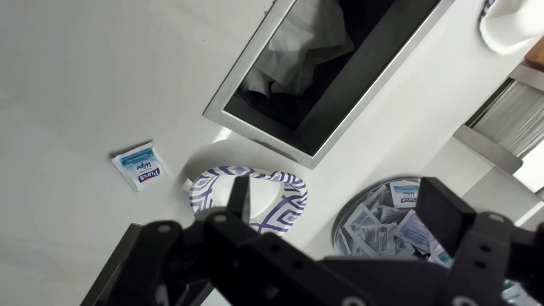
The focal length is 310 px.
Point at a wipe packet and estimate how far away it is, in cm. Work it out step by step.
Pixel: (142, 167)
Edge pixels: (124, 178), (160, 156)
Span in pixels = sqrt((160 - 124)**2 + (178 - 156)**2) = 42 px
True span ~ 5.1 cm
Distance from the camera = focal length * true span / span in pixels = 310 * 5.1 / 42 = 37.6 cm
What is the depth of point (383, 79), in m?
0.41
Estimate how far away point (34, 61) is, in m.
0.28
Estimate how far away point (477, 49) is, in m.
0.43
